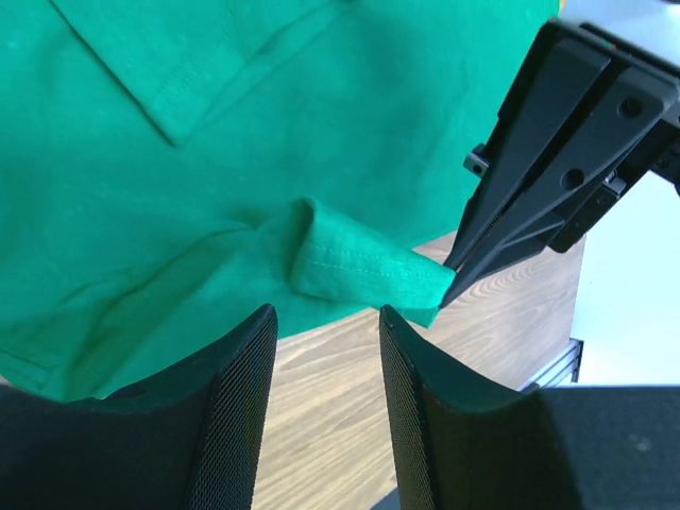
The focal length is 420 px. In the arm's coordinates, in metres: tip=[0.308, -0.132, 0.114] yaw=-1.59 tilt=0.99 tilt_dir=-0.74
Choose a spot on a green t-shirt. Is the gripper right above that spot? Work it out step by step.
Green t-shirt: pixel (214, 159)
Going straight down, the gripper lands at: (275, 289)
Gap right in the picture ≈ 0.015 m, after correcting for the viewing angle (in raw pixels, the point is left of the landing spot)
Gap up in the picture ≈ 0.053 m
Picture right, in the arm's axes = (cos(yaw), sin(yaw)) = (cos(-1.59), sin(-1.59)) = (-0.019, -1.000)
Picture up, in the arm's axes = (-sin(yaw), cos(yaw)) = (1.000, -0.019)
Move = gap right * picture right + gap up * picture up = 0.015 * (-0.019, -1.000) + 0.053 * (1.000, -0.019) = (0.053, -0.016) m
Goal = tip + move = (0.308, -0.132) + (0.053, -0.016) = (0.361, -0.148) m
Distance to move = sqrt(0.053^2 + (-0.016)^2) = 0.055 m
Lined up (within 0.02 m)? 0.055 >= 0.02, so no
